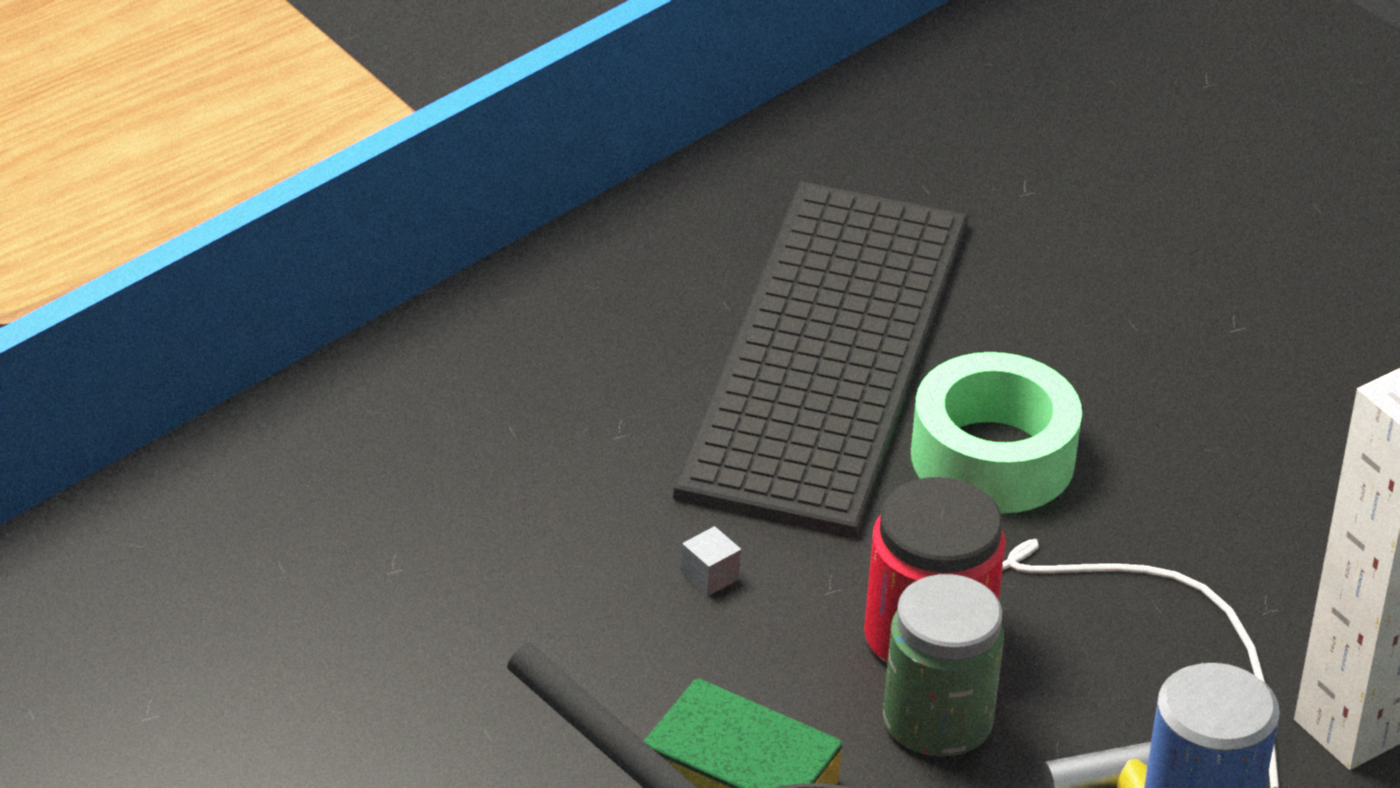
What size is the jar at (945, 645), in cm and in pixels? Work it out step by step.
Real span ≈ 11.9 cm
Edge pixels: (935, 755), (953, 575)
Span in pixels = sqrt((953 - 935)^2 + (755 - 575)^2) = 181 px
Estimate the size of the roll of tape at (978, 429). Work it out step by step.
Real span ≈ 11.4 cm
Edge pixels: (914, 420), (1077, 443)
Span in pixels = sqrt((1077 - 914)^2 + (443 - 420)^2) = 165 px
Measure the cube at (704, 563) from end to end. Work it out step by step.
Real span ≈ 4.2 cm
Edge pixels: (683, 575), (737, 546)
Span in pixels = sqrt((737 - 683)^2 + (575 - 546)^2) = 61 px
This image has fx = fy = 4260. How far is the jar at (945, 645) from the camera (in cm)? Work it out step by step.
Depth = focal length * real span / span in pixels = 4260 * 11.9 / 181 = 280.1 cm
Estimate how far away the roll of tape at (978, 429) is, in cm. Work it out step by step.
Depth = focal length * real span / span in pixels = 4260 * 11.4 / 165 = 294.3 cm
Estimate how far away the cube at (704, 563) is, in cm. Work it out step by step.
Depth = focal length * real span / span in pixels = 4260 * 4.2 / 61 = 293.3 cm
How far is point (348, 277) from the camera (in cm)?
302.8
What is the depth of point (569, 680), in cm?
263.9
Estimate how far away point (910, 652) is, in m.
2.71
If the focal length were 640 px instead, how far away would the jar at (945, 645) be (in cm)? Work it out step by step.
Depth = focal length * real span / span in pixels = 640 * 11.9 / 181 = 42.1 cm
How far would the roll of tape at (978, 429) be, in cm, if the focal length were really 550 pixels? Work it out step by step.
Depth = focal length * real span / span in pixels = 550 * 11.4 / 165 = 38.0 cm
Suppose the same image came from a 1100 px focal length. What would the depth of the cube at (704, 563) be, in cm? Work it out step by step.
Depth = focal length * real span / span in pixels = 1100 * 4.2 / 61 = 75.7 cm
